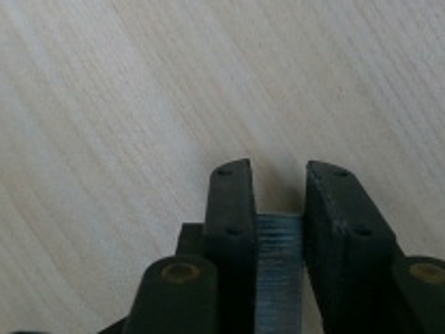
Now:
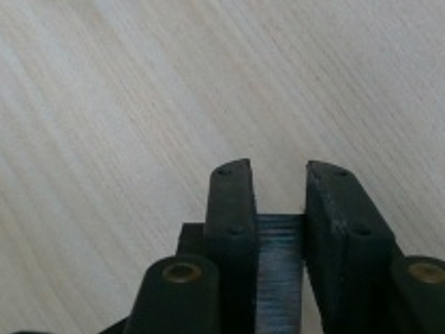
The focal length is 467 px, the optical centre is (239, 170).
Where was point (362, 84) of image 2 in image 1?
out of view
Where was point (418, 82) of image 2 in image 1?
out of view
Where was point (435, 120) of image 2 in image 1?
out of view
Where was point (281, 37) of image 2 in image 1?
out of view
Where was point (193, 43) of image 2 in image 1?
out of view
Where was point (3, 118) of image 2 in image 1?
out of view
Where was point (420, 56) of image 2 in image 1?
out of view
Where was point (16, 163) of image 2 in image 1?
out of view
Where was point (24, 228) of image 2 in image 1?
out of view
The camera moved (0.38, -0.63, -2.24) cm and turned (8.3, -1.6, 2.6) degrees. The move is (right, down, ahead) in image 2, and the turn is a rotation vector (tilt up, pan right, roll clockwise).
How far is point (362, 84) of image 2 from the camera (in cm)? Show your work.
In image 1: out of view, so can't triangulate
Depth by eye ≈ 13.3 cm
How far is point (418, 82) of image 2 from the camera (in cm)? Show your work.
In image 1: out of view, so can't triangulate
Depth by eye ≈ 13.2 cm
